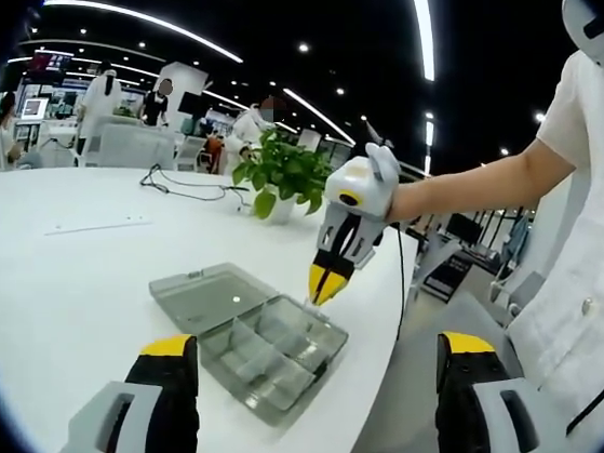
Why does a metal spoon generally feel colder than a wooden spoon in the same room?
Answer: Metal conducts heat away from the hand more quickly than wood does.
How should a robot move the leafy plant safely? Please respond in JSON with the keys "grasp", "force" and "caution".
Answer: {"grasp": "Hold the pot rather than the leaves or stems", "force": "Firm but gentle", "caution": "Keep the pot upright and avoid crushing the foliage"}
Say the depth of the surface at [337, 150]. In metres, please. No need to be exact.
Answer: 5.4 m.
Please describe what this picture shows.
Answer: A person holds a white gripper with yellow and black tips at a translucent divided container on a white table, with a leafy green plant and several people in a large indoor space behind it.
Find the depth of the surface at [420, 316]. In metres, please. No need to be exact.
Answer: 2.0 m.
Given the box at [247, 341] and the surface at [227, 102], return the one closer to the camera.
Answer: The box at [247, 341].
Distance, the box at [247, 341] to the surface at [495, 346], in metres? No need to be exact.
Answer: 0.3 m.
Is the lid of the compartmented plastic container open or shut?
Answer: The lid of the container is open.
